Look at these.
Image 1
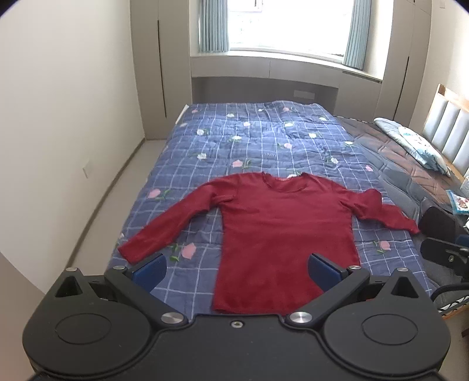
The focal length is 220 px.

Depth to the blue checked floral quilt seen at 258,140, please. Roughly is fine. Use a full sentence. The camera sees the blue checked floral quilt seen at 258,140 at a depth of 103 centimeters.
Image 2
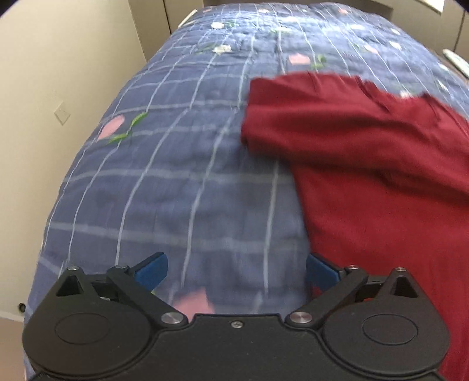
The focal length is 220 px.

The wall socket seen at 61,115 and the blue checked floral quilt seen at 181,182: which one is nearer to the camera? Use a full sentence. Between the wall socket seen at 61,115 and the blue checked floral quilt seen at 181,182, the one closer to the camera is the blue checked floral quilt.
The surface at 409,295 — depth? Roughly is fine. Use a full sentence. The distance between the lens and the surface at 409,295 is 7 centimeters.
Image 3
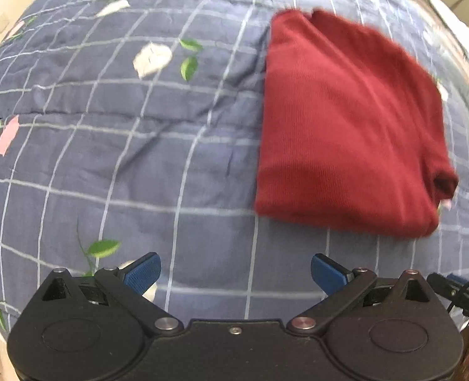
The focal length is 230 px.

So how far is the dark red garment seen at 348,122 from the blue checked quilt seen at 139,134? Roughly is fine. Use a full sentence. The estimated distance from the blue checked quilt seen at 139,134 to the dark red garment seen at 348,122 is 19 centimeters.
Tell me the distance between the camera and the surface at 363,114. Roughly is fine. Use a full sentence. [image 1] Measured from the camera, the surface at 363,114 is 182 centimeters away.
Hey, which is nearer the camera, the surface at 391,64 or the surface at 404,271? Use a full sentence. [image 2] Between the surface at 404,271 and the surface at 391,64, the nearer to the camera turns out to be the surface at 404,271.
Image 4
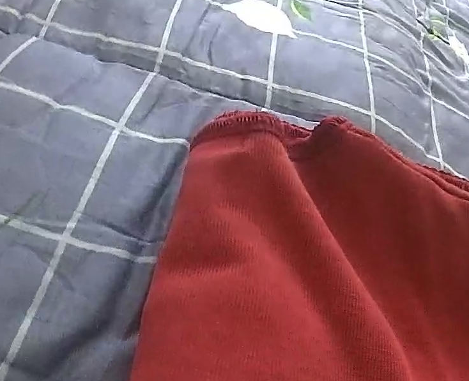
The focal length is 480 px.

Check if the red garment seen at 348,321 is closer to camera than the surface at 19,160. Yep.
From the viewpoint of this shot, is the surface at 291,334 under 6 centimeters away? Nope.
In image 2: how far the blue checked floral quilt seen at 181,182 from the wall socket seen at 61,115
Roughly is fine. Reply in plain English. Straight-line distance, the blue checked floral quilt seen at 181,182 to the wall socket seen at 61,115: 107 centimeters.
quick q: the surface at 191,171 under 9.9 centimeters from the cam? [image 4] Nope.
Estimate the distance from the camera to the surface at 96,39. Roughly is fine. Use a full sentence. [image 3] By my estimate, the surface at 96,39 is 21 centimeters from the camera.
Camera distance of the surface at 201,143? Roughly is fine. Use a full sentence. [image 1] The depth of the surface at 201,143 is 100 centimeters.
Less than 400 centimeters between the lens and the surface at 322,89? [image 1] Yep.
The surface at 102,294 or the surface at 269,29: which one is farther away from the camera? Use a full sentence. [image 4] For the surface at 102,294 versus the surface at 269,29, the deeper object is the surface at 269,29.
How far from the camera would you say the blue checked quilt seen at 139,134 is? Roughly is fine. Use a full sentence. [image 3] From the lens, the blue checked quilt seen at 139,134 is about 20 centimeters away.
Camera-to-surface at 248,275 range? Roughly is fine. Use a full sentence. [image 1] Along the camera's viewing axis, the surface at 248,275 is 51 centimeters out.
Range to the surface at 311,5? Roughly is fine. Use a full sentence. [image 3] Relative to the camera, the surface at 311,5 sits at a depth of 27 centimeters.
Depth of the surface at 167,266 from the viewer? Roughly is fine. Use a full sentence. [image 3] From where the picture was taken, the surface at 167,266 is about 18 centimeters away.
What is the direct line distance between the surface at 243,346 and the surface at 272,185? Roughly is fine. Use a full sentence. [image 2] The direct distance between the surface at 243,346 and the surface at 272,185 works out to 16 centimeters.
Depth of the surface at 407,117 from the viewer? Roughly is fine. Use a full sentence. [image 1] The surface at 407,117 is at a depth of 174 centimeters.
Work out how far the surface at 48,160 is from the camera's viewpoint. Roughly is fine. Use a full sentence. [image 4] The camera sees the surface at 48,160 at a depth of 19 centimeters.
